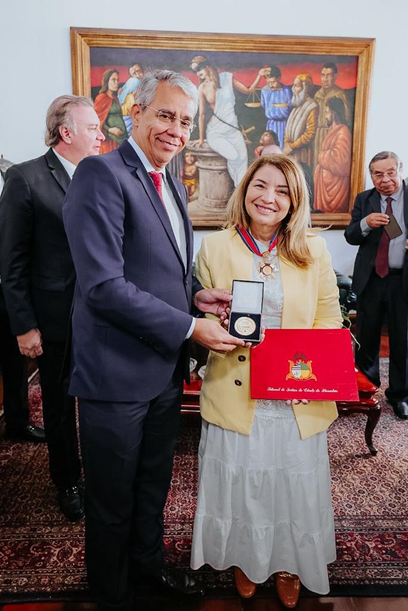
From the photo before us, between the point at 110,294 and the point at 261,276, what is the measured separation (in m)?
0.61

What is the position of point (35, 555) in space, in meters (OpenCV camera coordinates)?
(-0.78, 1.16, 2.12)

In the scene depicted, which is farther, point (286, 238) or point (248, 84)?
point (248, 84)

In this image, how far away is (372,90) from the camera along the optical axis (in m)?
4.92

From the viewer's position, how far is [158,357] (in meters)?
1.51

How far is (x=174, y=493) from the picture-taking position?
2621 millimetres

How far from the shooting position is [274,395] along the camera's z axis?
160 centimetres

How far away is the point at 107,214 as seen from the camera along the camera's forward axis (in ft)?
4.32

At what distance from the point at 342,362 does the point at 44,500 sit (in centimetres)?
187

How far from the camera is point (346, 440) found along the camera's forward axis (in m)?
3.21

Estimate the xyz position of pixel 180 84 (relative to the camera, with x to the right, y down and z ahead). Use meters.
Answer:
(-0.08, -0.70, 1.44)

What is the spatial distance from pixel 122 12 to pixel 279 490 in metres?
4.67

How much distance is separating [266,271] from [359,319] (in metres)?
2.48

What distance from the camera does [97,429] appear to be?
1.51 m

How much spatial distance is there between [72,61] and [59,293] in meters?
3.44

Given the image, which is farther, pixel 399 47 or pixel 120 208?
pixel 399 47

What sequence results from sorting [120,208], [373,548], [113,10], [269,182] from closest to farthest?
1. [120,208]
2. [269,182]
3. [373,548]
4. [113,10]

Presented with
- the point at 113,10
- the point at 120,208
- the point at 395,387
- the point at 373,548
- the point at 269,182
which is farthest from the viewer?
the point at 113,10

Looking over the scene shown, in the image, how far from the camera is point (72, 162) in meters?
2.22

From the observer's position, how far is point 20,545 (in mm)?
2189

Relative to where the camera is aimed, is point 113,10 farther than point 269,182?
Yes

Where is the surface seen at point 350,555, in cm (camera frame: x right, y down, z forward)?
(69, 118, 215)

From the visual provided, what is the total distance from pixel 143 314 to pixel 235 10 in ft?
14.6
